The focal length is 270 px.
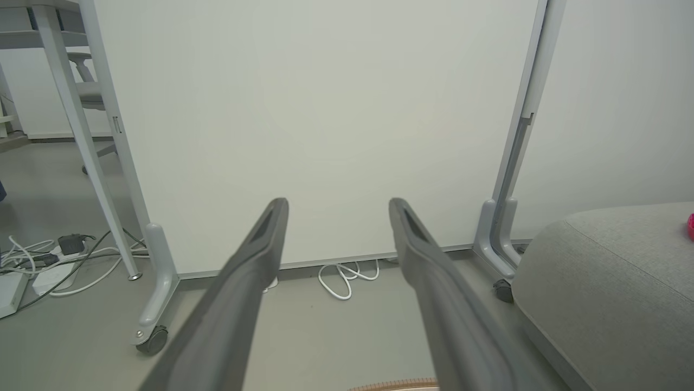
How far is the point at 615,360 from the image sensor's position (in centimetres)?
38.5

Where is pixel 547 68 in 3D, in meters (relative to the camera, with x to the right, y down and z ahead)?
(0.524, -0.311, 0.677)

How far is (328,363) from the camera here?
591 mm

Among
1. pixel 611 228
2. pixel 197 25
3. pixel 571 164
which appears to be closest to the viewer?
pixel 611 228

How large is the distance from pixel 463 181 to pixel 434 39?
38.9cm

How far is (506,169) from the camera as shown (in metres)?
0.79

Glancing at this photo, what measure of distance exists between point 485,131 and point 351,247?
502mm

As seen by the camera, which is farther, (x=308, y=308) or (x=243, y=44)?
(x=308, y=308)

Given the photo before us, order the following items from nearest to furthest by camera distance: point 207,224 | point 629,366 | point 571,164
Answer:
point 629,366
point 207,224
point 571,164

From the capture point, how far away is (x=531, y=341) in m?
0.64

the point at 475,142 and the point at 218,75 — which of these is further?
the point at 475,142

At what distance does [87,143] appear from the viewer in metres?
0.63

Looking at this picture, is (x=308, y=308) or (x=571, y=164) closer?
(x=308, y=308)

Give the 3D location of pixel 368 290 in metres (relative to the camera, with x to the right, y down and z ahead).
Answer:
(0.062, 0.310, 0.791)

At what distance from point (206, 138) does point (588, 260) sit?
803 millimetres

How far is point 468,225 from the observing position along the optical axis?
0.84 metres

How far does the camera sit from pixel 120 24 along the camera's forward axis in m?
0.49

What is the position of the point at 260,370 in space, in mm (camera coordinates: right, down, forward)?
(-193, 406, 572)

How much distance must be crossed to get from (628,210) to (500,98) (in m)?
0.38

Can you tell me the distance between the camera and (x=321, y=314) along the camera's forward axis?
2.341 ft

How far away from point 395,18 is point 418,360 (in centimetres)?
77.2

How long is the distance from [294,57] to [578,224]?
0.68 meters

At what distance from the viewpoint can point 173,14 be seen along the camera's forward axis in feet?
1.65
